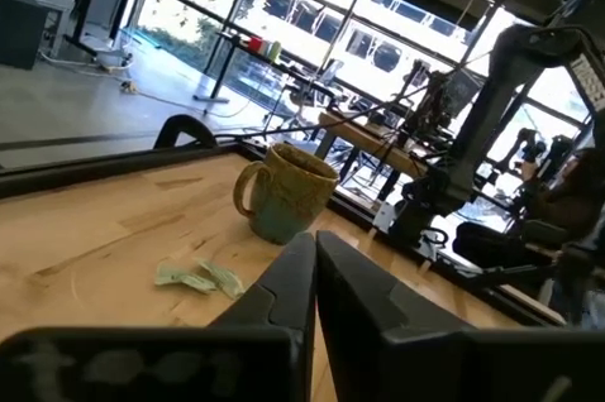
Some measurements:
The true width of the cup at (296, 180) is 5.1 inches.
